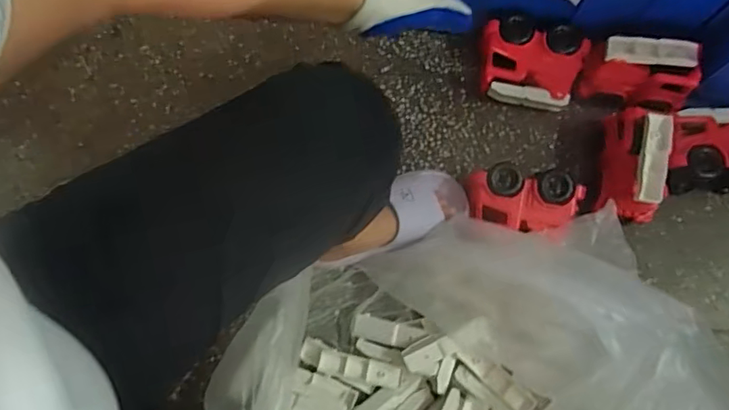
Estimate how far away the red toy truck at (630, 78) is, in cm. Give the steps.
Edge pixels: (583, 63), (700, 79)
Physical size ~ 16.9 cm
Apparent size = sqrt((700 - 583)**2 + (79 - 63)**2) = 118 px
Focal length ~ 520 px
Depth = focal length * physical size / apparent size = 520 * 16.9 / 118 = 74.5 cm
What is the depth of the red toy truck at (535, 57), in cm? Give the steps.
Edge pixels: (480, 49), (590, 49)
Physical size ~ 16.6 cm
Apparent size = 590 - 480 = 110 px
Depth = focal length * physical size / apparent size = 520 * 16.6 / 110 = 78.5 cm
